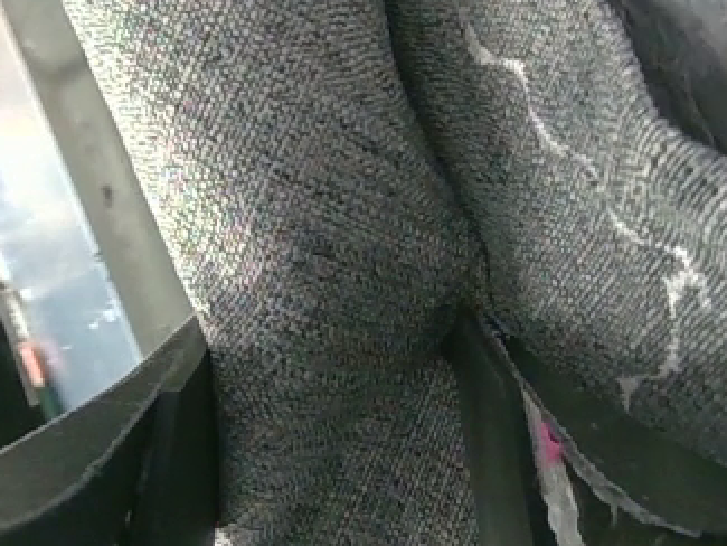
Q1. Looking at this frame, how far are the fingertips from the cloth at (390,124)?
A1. ~4.2 cm

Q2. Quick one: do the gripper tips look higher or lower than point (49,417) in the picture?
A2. higher

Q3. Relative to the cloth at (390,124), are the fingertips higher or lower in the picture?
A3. lower

